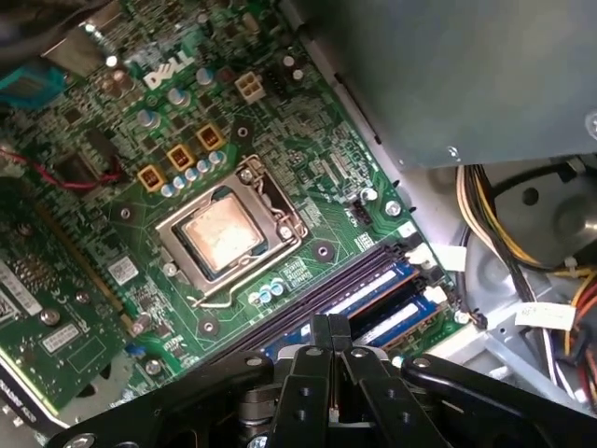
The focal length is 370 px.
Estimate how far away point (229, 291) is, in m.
0.20
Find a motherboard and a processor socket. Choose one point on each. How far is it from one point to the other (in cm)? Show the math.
Motherboard: at (215, 191), depth ≈ 18.9 cm
Processor socket: at (239, 226), depth ≈ 19.1 cm
Difference in the image plane ≈ 2.1 cm
Depth difference = 19.1 − 18.9 = 0.2 cm
Straight-line distance = √(difference in the image plane² + depth difference²) = √(2.1² + 0.2²) = 2.1 cm
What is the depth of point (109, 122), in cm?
18.9
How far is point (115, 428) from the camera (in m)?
0.08
